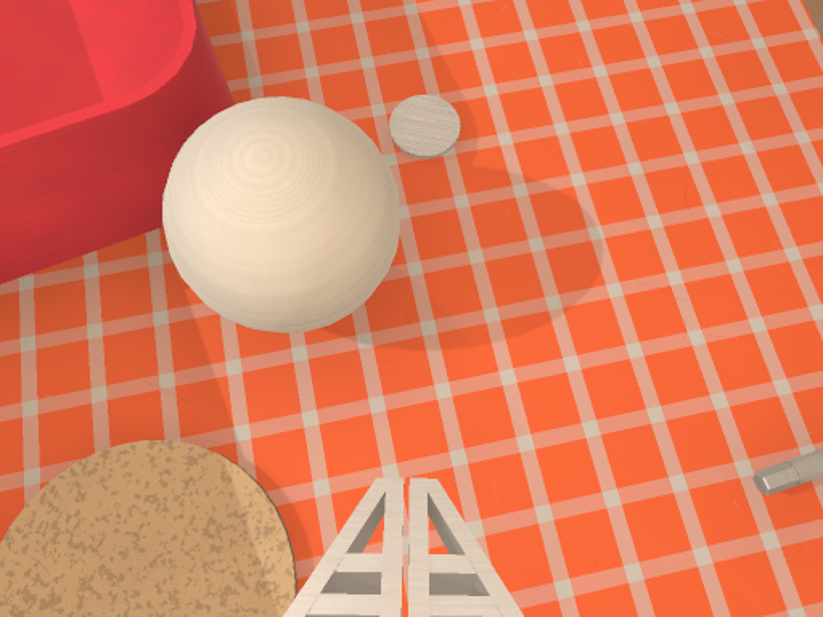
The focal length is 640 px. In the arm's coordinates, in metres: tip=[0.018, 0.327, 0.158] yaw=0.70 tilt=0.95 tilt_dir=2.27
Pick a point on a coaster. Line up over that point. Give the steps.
Coaster: at (148, 540)
Where the gripper would land if lowered straight down: (405, 500)
Gap right in the image ≈ -0.074 m
Gap up in the image ≈ -0.012 m
Image right, in the arm's axes = (cos(yaw), sin(yaw)) = (cos(0.70), sin(0.70)) = (0.765, 0.644)
Image up, in the arm's axes = (-sin(yaw), cos(yaw)) = (-0.644, 0.765)
Move = gap right × image right + gap up × image up = -0.074 × (0.765, 0.644) + (-0.012) × (-0.644, 0.765) = (-0.049, -0.057) m
Target = tip + move = (0.018, 0.327) + (-0.049, -0.057) = (-0.031, 0.270) m
Length of the move = √((-0.049)² + (-0.057)²) = 0.075 m
Already lined up (within 0.02 m)? 0.075 ≥ 0.02, so no
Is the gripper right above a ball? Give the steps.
Ball: at (282, 214)
Where the gripper would land if lowered straight down: (405, 500)
Gap right in the image ≈ -0.030 m
Gap up in the image ≈ 0.064 m
Image right, in the arm's axes = (cos(yaw), sin(yaw)) = (cos(0.70), sin(0.70)) = (0.765, 0.644)
Image up, in the arm's axes = (-sin(yaw), cos(yaw)) = (-0.644, 0.765)
Move = gap right × image right + gap up × image up = -0.030 × (0.765, 0.644) + 0.064 × (-0.644, 0.765) = (-0.064, 0.030) m
Target = tip + move = (0.018, 0.327) + (-0.064, 0.030) = (-0.046, 0.357) m
Length of the move = √((-0.064)² + 0.030²) = 0.071 m
Lined up (within 0.02 m)? 0.071 ≥ 0.02, so no
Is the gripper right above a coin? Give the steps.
Coin: at (425, 126)
Where the gripper would land if lowered straight down: (405, 500)
Gap right in the image ≈ 0.005 m
Gap up in the image ≈ 0.130 m
Image right, in the arm's axes = (cos(yaw), sin(yaw)) = (cos(0.70), sin(0.70)) = (0.765, 0.644)
Image up, in the arm's axes = (-sin(yaw), cos(yaw)) = (-0.644, 0.765)
Move = gap right × image right + gap up × image up = 0.005 × (0.765, 0.644) + 0.130 × (-0.644, 0.765) = (-0.080, 0.103) m
Target = tip + move = (0.018, 0.327) + (-0.080, 0.103) = (-0.062, 0.430) m
Length of the move = √((-0.080)² + 0.103²) = 0.130 m
Lined up (within 0.02 m)? 0.130 ≥ 0.02, so no
